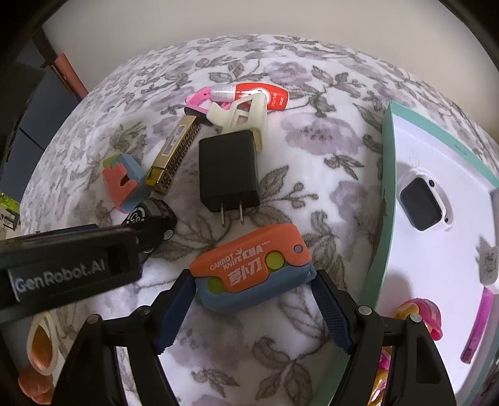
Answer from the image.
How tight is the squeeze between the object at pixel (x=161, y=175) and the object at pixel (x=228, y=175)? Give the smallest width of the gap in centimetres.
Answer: 3.0cm
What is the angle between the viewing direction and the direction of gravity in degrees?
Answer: 26 deg
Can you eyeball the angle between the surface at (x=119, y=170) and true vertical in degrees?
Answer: 86 deg
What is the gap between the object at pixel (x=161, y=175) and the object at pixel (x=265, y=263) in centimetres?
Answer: 7.3cm
